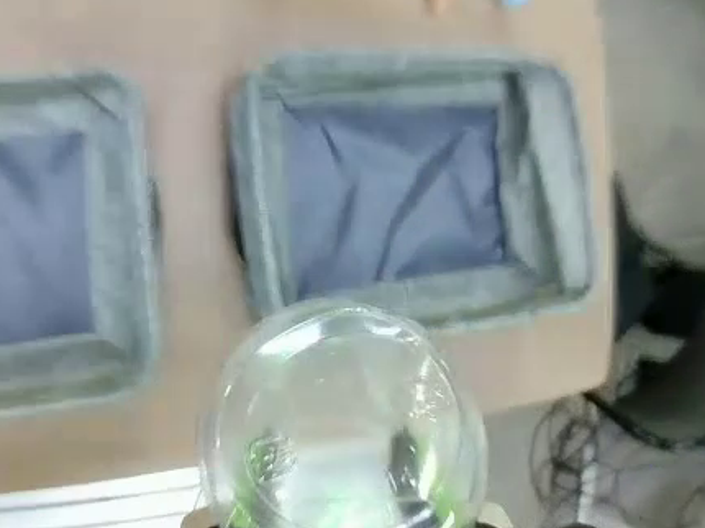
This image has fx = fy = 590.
closer one (point column 395, row 22, point column 145, row 274) = Point column 145, row 274
point column 554, row 520 or point column 282, row 66 farther away = Point column 554, row 520
point column 617, row 515 rearward offset from point column 100, row 463 = 147.0 cm
